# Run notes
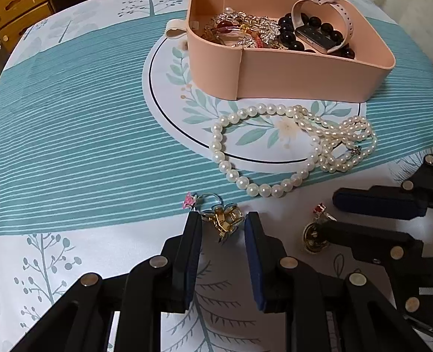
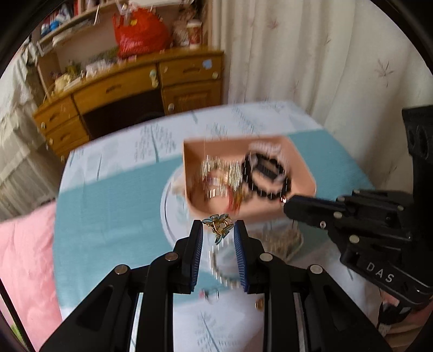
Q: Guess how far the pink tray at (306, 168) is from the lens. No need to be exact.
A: 22 cm
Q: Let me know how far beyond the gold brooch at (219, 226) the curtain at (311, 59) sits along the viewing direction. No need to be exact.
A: 20 cm
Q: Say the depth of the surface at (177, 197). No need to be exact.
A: 24 cm
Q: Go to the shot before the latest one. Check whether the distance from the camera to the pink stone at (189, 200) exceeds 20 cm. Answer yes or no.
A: no
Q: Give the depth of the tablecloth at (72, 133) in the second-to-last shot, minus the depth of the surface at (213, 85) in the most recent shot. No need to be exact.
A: -67 cm
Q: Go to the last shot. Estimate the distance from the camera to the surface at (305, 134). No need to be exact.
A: 34 cm
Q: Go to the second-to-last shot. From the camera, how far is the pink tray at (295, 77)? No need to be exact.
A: 14 cm
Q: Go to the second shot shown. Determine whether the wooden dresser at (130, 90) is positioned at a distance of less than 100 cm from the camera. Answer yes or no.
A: yes
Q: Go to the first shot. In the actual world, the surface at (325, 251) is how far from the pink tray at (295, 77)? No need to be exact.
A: 12 cm
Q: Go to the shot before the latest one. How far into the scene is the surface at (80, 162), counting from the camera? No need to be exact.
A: 14 cm
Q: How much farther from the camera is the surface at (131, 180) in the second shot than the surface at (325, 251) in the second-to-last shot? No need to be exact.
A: 13 cm
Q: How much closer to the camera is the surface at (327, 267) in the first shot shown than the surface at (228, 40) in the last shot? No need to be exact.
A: 49 cm
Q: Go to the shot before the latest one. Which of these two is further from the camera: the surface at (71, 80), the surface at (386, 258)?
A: the surface at (71, 80)
